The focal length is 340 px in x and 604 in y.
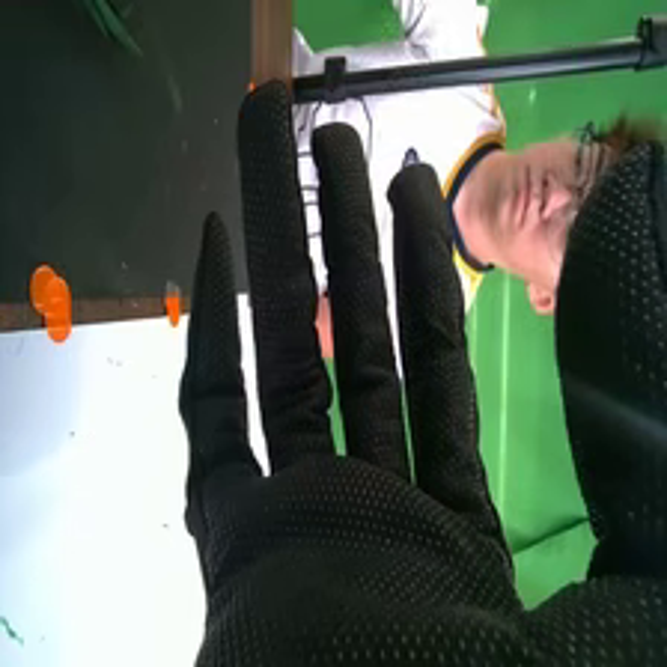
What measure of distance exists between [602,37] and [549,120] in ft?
0.49

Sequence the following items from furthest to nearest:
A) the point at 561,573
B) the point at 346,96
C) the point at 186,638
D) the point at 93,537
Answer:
the point at 561,573 > the point at 346,96 > the point at 186,638 > the point at 93,537

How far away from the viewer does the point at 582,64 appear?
0.38 meters

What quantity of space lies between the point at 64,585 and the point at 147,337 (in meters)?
0.08

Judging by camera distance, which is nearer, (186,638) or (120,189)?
(120,189)

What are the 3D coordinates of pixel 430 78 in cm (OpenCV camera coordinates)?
(11.3, -17.2, 40.6)

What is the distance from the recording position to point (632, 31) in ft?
2.69

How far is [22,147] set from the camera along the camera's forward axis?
5.45 inches

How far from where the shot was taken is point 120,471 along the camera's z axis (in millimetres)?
187

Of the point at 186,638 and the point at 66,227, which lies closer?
the point at 66,227

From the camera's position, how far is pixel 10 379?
136 mm

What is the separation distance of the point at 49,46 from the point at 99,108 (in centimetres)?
2.5

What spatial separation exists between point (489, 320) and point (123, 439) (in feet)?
3.49

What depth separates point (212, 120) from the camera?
265 mm

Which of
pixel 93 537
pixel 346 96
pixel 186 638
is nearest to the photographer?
pixel 93 537

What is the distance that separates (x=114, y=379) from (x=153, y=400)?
0.03 m

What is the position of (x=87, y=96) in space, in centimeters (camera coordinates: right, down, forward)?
(-12.3, -6.5, 16.5)

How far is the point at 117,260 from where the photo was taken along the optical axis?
0.18 metres

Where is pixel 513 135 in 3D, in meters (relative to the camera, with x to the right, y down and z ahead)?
(0.513, -0.319, 0.969)

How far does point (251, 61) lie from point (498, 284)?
949 millimetres

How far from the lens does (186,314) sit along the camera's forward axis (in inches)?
9.32

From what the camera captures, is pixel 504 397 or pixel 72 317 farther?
pixel 504 397

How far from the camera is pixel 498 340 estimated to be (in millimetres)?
1056
